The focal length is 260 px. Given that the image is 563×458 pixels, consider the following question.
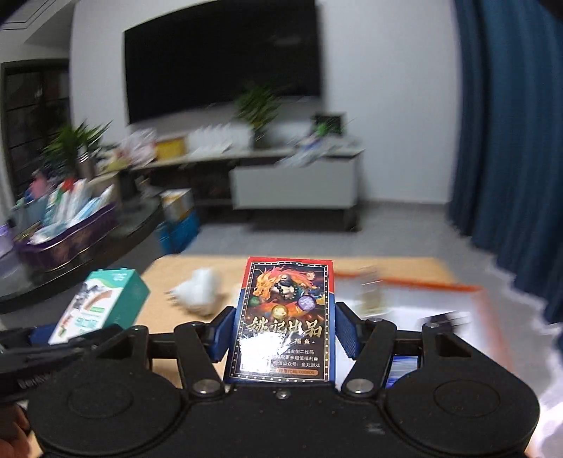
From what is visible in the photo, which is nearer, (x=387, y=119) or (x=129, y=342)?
(x=129, y=342)

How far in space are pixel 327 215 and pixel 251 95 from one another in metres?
0.903

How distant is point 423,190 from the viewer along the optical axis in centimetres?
165.3

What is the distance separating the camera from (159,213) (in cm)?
63.9

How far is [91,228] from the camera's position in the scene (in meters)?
0.456

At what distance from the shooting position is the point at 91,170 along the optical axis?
2.049 feet

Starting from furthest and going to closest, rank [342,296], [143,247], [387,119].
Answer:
[387,119] > [143,247] > [342,296]

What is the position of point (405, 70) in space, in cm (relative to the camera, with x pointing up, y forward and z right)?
(113.2, 126.2, 78.1)

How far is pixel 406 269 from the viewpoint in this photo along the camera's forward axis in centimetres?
45.6

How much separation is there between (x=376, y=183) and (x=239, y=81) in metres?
1.142

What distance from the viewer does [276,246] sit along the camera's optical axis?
1.392 m

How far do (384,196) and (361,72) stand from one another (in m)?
0.870

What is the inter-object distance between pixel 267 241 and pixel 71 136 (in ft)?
3.603

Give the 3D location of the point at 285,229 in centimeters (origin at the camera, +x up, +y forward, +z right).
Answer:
(10.3, 155.3, 1.4)

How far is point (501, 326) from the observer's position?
2.401 feet

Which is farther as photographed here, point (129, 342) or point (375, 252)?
point (375, 252)

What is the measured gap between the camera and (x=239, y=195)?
1339 mm

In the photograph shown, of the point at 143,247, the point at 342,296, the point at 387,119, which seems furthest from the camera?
the point at 387,119

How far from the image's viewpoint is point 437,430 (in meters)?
0.039

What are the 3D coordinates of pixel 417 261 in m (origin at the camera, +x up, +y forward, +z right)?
(-0.028, 0.474, 0.268)

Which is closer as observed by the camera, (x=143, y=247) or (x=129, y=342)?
(x=129, y=342)

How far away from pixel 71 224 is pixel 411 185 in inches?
73.98

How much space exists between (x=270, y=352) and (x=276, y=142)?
1703 millimetres
